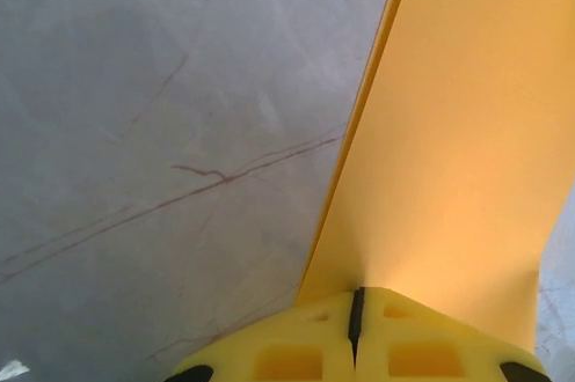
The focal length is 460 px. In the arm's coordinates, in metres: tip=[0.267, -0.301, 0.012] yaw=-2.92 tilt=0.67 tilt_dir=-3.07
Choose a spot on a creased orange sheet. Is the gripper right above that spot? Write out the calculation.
Creased orange sheet: pixel (490, 81)
Going straight down, the gripper lands at: (349, 310)
Error right in the image ≈ 0.035 m
Error up in the image ≈ 0.041 m
Image right, in the arm's axes = (cos(yaw), sin(yaw)) = (cos(-2.92), sin(-2.92)) = (-0.976, -0.220)
Image up, in the arm's axes = (-sin(yaw), cos(yaw)) = (0.220, -0.976)
Move = error right × image right + error up × image up = 0.035 × (-0.976, -0.220) + 0.041 × (0.220, -0.976) = (-0.025, -0.048) m
New position = tip + move = (0.267, -0.301) + (-0.025, -0.048) = (0.242, -0.349) m
Length of the move = √((-0.025)² + (-0.048)²) = 0.054 m
Lined up (within 0.02 m)? 0.054 ≥ 0.02, so no
